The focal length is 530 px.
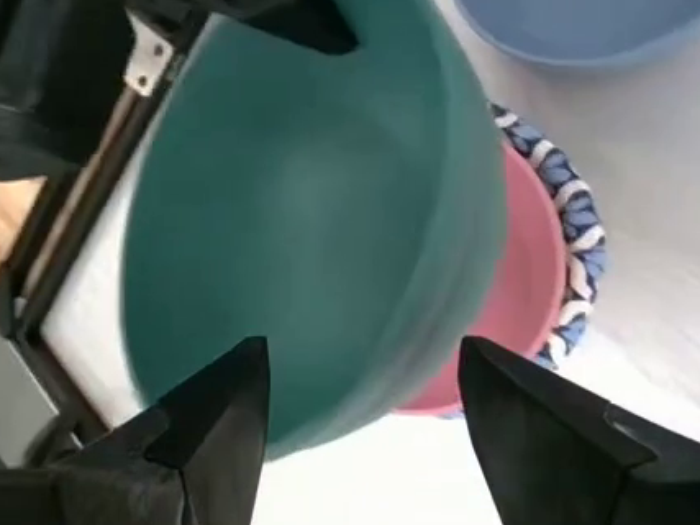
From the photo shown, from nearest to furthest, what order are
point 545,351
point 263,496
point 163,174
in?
point 163,174 < point 545,351 < point 263,496

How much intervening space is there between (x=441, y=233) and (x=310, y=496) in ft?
1.09

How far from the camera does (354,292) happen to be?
0.641 feet

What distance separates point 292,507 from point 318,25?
0.35 meters

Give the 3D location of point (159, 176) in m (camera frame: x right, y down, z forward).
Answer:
(-0.080, -0.036, 0.217)

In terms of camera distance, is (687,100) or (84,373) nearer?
(687,100)

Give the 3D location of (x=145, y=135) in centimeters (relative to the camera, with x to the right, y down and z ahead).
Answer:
(-19.5, -12.0, 49.2)

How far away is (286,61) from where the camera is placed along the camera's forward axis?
202 mm

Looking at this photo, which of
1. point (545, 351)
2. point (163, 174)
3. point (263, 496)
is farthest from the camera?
point (263, 496)

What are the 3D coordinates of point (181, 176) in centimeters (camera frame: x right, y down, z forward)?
(-7.1, -3.6, 22.0)

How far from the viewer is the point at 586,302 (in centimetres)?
27.9

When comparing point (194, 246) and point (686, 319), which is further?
point (686, 319)

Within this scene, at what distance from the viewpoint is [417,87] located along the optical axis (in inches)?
6.78

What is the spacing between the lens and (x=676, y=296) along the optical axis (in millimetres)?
303

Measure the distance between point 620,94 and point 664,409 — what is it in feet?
0.59

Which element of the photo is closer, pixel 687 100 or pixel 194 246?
pixel 194 246

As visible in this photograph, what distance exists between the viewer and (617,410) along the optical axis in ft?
0.24

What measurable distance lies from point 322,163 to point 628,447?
0.17 m

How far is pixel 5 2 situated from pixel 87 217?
0.45m

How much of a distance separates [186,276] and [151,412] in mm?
154

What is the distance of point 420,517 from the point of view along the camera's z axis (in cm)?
35.7

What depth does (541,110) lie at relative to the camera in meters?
0.34

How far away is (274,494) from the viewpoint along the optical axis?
16.12 inches
